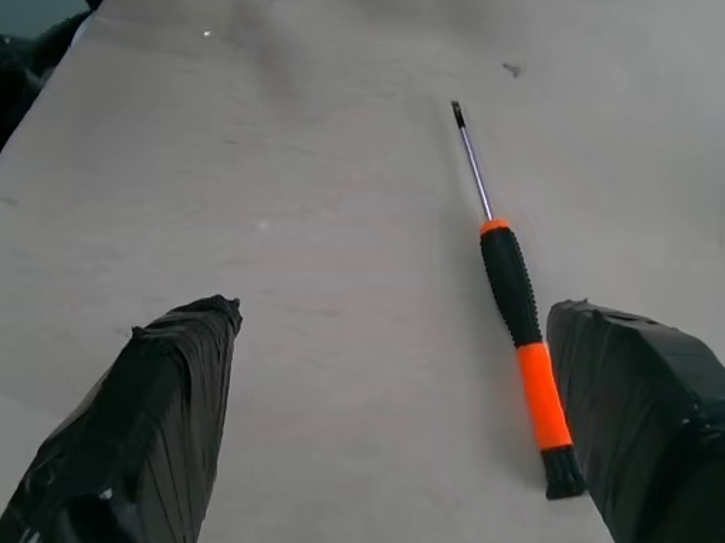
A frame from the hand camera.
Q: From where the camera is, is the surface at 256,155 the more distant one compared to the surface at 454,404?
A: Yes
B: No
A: A
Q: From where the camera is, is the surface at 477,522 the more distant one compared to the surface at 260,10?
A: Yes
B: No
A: B
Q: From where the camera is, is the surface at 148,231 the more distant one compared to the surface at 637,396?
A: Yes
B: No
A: A
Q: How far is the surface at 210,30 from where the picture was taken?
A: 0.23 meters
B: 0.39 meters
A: A
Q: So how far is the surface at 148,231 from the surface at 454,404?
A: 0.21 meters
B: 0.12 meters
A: B
